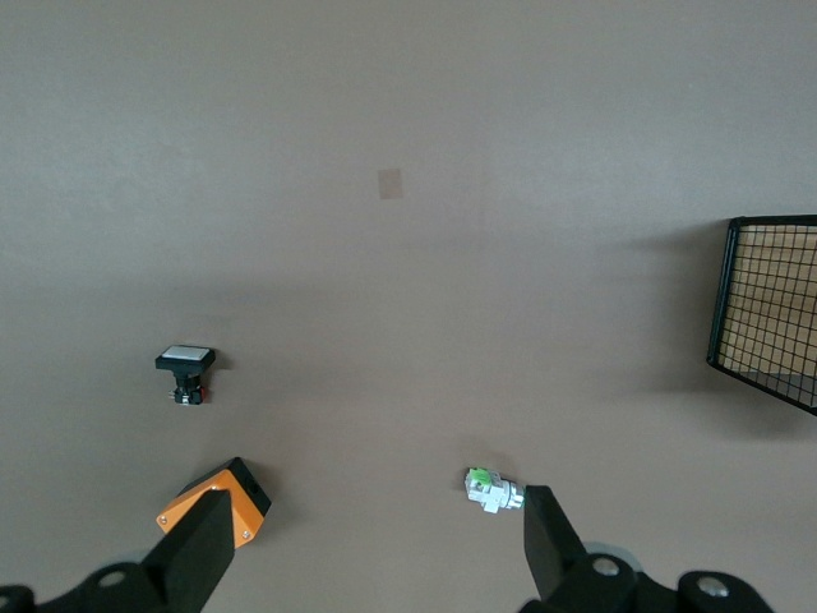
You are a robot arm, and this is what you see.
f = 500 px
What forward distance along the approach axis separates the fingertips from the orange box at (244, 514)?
33.0 cm
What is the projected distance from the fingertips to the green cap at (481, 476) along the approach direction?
36.1 cm
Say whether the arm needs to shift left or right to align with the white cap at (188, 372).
left
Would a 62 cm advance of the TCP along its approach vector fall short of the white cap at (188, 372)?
no
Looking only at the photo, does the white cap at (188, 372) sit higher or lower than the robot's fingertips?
higher
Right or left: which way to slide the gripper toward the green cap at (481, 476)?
right
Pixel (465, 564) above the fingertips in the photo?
no
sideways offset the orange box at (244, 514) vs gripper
left by 16.4 cm
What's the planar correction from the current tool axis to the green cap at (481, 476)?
right by 8.5 cm, down by 14.9 cm
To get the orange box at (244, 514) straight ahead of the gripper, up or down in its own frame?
down
